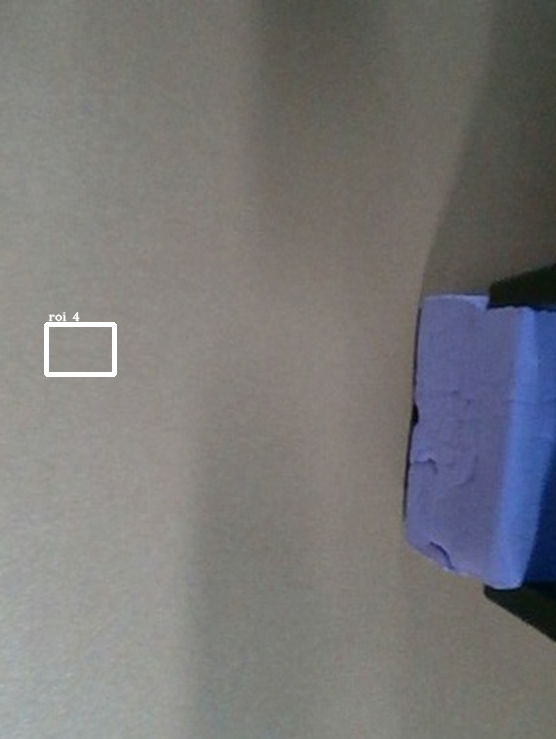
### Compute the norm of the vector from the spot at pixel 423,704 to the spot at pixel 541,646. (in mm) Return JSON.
{"estimate_mm": 36}

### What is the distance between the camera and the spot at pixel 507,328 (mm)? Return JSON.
{"estimate_mm": 150}

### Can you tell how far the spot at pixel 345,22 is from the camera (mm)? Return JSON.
{"estimate_mm": 185}

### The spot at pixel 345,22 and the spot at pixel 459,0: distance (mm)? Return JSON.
{"estimate_mm": 29}

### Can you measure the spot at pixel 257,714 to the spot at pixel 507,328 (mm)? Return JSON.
{"estimate_mm": 116}

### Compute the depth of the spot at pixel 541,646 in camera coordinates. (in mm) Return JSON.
{"estimate_mm": 208}

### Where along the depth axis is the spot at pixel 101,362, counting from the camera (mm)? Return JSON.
{"estimate_mm": 181}

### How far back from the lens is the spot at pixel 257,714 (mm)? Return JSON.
{"estimate_mm": 194}

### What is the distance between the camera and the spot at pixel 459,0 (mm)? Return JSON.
{"estimate_mm": 190}

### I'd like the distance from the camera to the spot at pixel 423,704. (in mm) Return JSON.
{"estimate_mm": 203}

